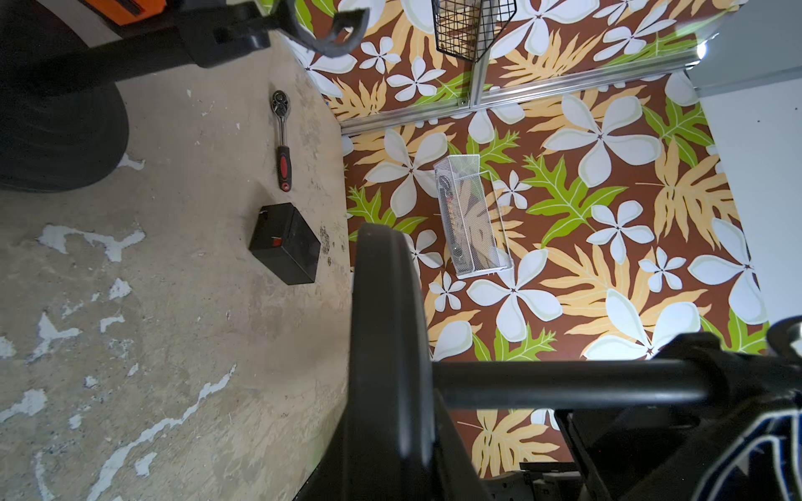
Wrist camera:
Prompt: What would a ruler say the black box is, lengthwise? Reply in plain English.
Response: Best guess, 11.0 centimetres.

Prompt: Before I do anything, I need to know how wide the black box is. Reply in plain English.
Response: I'd put it at 7.9 centimetres.

